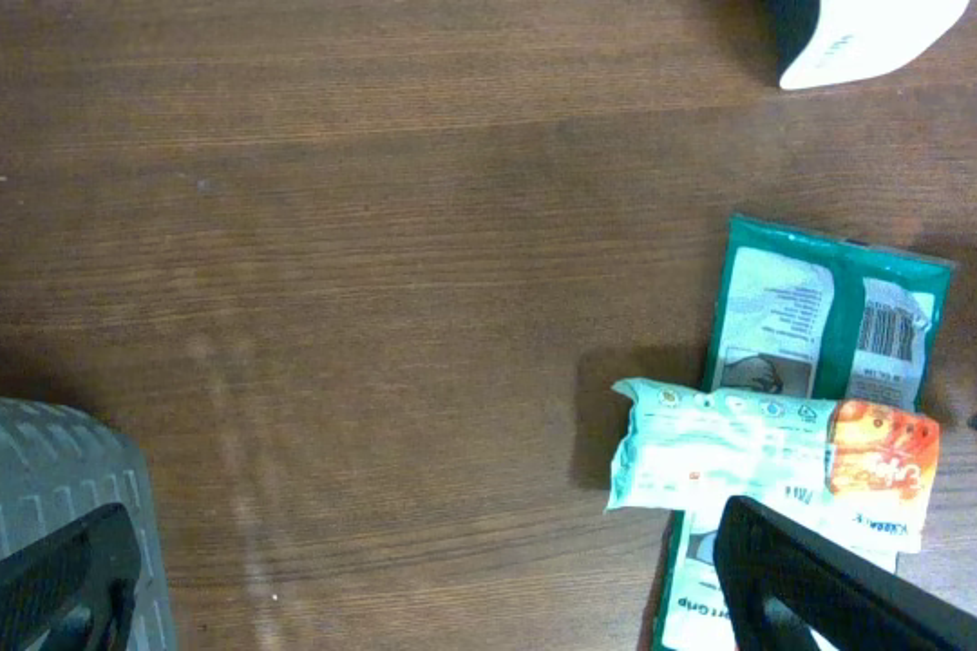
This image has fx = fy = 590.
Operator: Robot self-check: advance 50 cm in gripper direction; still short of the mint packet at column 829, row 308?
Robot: no
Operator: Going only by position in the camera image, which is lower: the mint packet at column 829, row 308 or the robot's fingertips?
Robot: the robot's fingertips
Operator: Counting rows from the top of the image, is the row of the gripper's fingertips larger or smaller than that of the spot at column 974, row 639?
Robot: smaller
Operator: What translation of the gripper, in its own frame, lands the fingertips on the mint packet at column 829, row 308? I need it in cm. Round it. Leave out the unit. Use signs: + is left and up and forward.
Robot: -24, -7, 25
